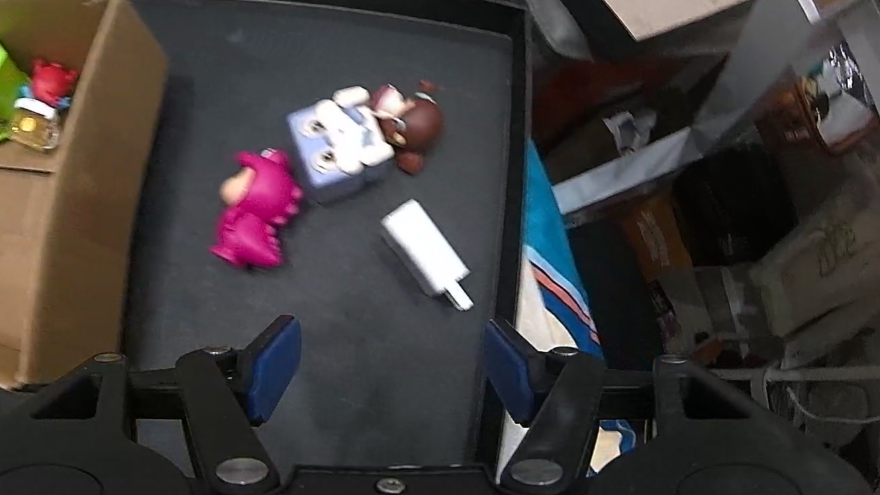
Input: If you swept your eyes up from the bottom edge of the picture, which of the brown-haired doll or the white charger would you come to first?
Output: the white charger
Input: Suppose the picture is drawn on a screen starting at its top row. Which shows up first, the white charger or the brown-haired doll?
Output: the brown-haired doll
